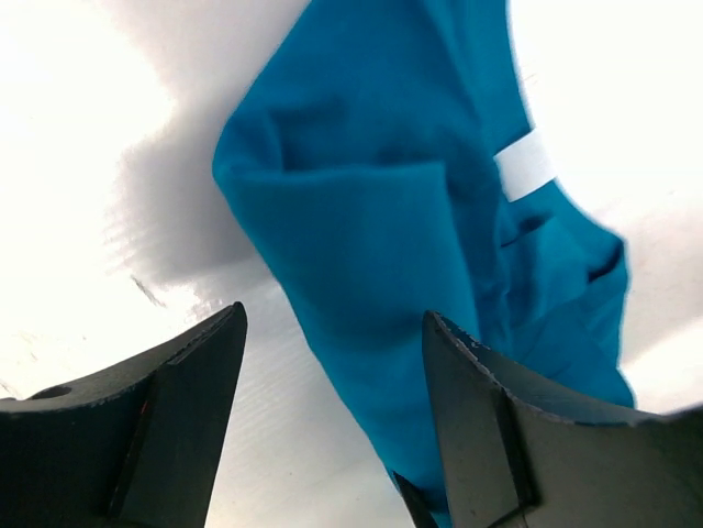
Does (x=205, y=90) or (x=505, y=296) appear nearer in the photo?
(x=205, y=90)

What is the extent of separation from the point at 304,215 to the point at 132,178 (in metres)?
0.07

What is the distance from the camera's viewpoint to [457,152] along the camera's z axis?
0.18 m

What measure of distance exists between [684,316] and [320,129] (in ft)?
0.90

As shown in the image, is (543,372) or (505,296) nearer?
(505,296)

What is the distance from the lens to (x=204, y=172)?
156mm

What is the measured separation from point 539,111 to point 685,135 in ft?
0.31

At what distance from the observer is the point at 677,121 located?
8.46 inches

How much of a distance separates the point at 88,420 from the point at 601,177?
0.768 feet

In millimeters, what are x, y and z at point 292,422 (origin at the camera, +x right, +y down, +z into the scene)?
(-28, 77, 213)

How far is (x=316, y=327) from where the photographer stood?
0.15m

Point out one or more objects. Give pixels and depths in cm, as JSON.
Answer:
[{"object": "teal t-shirt", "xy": [374, 242], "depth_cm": 14.6}, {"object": "plain white tag", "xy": [525, 165], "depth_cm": 19.8}]

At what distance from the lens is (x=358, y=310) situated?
151mm

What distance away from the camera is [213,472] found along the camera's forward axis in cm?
11.9

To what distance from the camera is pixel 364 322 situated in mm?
153

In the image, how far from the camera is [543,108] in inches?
7.44

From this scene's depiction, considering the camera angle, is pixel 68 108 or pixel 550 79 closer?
pixel 68 108

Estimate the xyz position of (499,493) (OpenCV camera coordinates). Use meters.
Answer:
(0.026, 0.039, 0.074)
